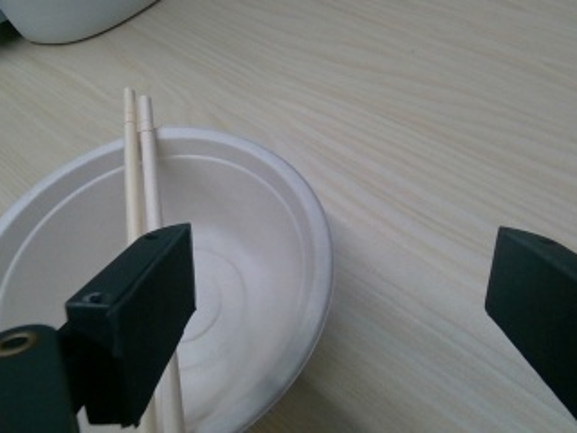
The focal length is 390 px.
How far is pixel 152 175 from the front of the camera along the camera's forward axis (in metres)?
0.158

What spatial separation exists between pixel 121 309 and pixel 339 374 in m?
0.115

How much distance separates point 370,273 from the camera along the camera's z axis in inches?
7.12

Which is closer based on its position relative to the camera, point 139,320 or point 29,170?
point 139,320

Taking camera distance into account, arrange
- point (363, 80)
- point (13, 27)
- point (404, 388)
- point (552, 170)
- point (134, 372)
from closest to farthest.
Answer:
point (134, 372)
point (404, 388)
point (552, 170)
point (363, 80)
point (13, 27)

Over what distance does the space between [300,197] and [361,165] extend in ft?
0.250

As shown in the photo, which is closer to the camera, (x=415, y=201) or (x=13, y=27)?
(x=415, y=201)

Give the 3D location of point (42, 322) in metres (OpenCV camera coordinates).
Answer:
(-0.095, 0.041, 0.154)

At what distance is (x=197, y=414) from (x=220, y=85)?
0.198m

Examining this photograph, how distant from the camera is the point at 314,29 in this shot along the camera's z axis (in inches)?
11.50

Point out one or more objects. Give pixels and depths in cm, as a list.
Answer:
- white round bowl (246,271): 18.3 cm

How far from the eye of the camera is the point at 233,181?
0.581 feet

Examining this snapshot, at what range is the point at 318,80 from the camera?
0.852 ft

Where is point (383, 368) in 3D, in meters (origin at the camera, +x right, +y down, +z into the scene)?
(0.038, 0.062, 0.157)

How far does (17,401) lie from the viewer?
0.164 ft

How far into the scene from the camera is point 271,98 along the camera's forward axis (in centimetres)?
25.3

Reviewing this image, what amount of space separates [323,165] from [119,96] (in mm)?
147

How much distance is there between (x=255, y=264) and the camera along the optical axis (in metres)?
0.183
